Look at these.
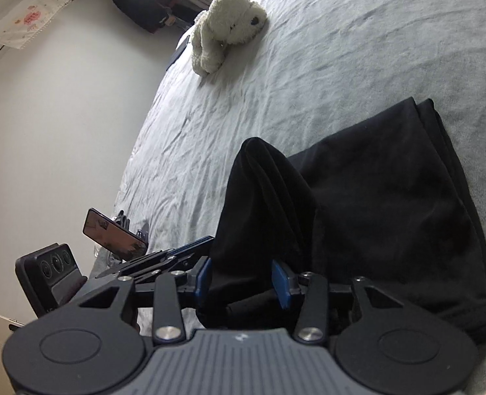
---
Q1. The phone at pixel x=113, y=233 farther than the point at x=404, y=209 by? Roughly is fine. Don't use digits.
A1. Thirty-seven centimetres

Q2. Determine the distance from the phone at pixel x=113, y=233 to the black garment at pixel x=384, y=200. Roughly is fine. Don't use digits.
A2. Fifty-two centimetres

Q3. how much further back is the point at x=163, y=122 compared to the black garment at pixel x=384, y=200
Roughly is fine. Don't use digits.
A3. Sixty-seven centimetres

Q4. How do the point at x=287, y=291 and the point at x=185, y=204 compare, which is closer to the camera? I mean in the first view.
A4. The point at x=287, y=291

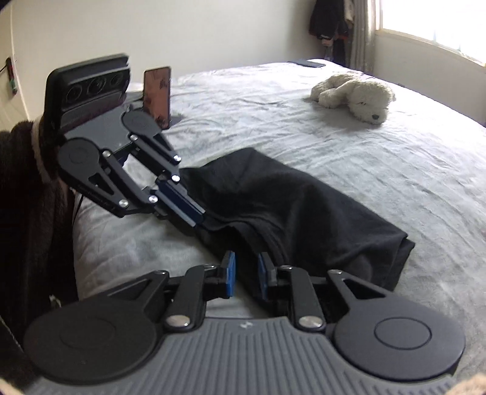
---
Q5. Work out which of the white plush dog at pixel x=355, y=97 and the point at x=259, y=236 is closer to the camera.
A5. The point at x=259, y=236

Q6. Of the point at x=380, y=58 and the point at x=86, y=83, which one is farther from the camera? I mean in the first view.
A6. The point at x=86, y=83

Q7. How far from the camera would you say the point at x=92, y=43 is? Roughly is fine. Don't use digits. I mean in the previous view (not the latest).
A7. One hundred fifty-nine centimetres

